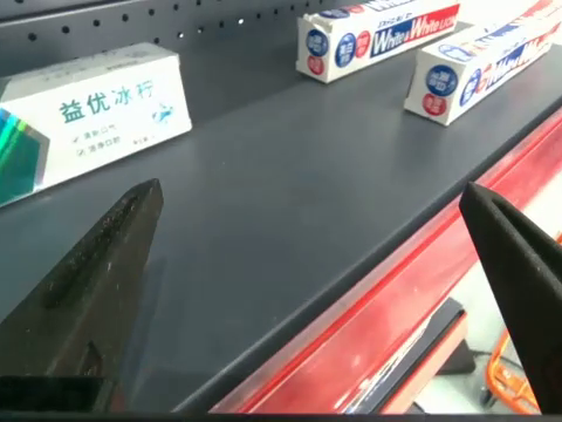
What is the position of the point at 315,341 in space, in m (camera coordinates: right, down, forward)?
(0.014, 0.054, 0.158)

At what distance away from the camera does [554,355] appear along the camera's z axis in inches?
3.25

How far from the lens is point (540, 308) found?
8.8 cm

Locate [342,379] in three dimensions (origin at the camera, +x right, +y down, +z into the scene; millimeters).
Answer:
(28, 77, 174)

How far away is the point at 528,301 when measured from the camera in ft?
0.302

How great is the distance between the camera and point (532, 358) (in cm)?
8.9

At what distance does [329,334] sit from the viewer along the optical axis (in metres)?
0.162

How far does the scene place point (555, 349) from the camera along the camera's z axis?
8.2cm

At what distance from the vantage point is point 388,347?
19.5cm

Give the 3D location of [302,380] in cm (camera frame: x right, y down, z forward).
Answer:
(0.9, 7.0, 15.7)

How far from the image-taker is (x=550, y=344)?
0.274 feet

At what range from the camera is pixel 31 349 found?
2.76 inches
